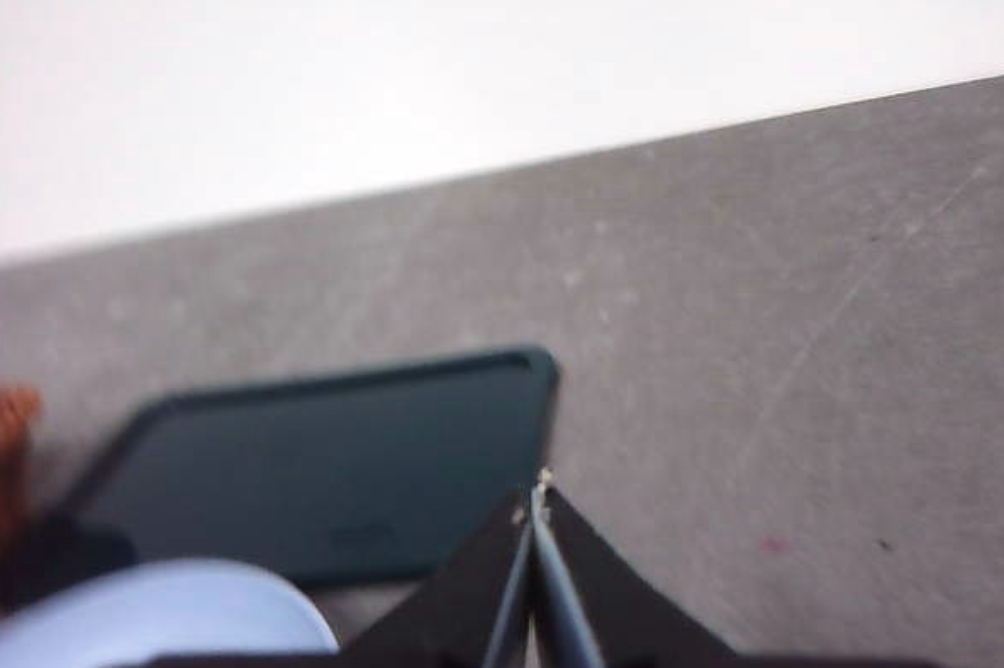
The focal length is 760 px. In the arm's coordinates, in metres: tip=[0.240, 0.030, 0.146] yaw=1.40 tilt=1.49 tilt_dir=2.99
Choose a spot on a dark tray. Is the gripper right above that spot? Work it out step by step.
Dark tray: at (333, 462)
Where the gripper would land: below the image
Gap right in the image ≈ -0.125 m
Gap up in the image ≈ 0.226 m
Image right, in the arm's axes = (cos(yaw), sin(yaw)) = (cos(1.40), sin(1.40)) = (0.170, 0.985)
Image up, in the arm's axes = (-sin(yaw), cos(yaw)) = (-0.985, 0.170)
Move = gap right × image right + gap up × image up = -0.125 × (0.170, 0.985) + 0.226 × (-0.985, 0.170) = (-0.244, -0.085) m
New position = tip + move = (0.240, 0.030) + (-0.244, -0.085) = (-0.004, -0.055) m
Distance to move = √((-0.244)² + (-0.085)²) = 0.258 m
Lined up (within 0.02 m)? 0.258 ≥ 0.02, so no
